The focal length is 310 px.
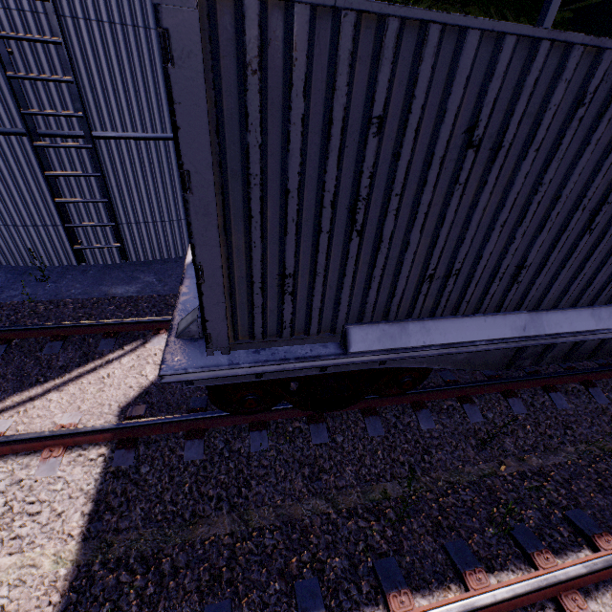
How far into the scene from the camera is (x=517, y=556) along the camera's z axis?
121 inches

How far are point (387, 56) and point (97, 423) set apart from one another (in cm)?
482

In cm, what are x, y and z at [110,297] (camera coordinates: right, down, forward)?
(-402, -17, 629)

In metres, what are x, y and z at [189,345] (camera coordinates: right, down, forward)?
(-1.17, 0.40, 3.09)

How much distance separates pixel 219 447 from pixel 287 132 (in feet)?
11.5

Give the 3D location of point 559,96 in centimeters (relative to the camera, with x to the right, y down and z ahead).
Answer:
(190, -157, 229)

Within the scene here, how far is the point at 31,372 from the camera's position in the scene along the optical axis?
176 inches

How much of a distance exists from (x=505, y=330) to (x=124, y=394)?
16.4 feet

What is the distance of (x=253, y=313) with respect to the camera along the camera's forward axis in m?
2.86

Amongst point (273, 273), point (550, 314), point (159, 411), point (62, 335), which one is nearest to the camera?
point (273, 273)

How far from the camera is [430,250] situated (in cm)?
287

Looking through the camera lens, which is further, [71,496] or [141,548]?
[71,496]

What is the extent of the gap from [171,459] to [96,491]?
2.53 feet

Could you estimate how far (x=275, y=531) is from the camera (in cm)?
320

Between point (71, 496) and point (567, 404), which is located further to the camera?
point (567, 404)

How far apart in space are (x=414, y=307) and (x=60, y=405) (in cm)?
467

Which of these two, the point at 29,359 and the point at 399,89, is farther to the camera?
the point at 29,359

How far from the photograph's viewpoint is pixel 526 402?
15.5ft

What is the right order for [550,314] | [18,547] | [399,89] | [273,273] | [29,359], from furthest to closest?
[29,359], [550,314], [18,547], [273,273], [399,89]

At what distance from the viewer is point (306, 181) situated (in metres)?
2.30

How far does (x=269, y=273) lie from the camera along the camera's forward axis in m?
2.69

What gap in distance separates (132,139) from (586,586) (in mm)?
9384

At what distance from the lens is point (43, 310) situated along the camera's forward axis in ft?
18.7
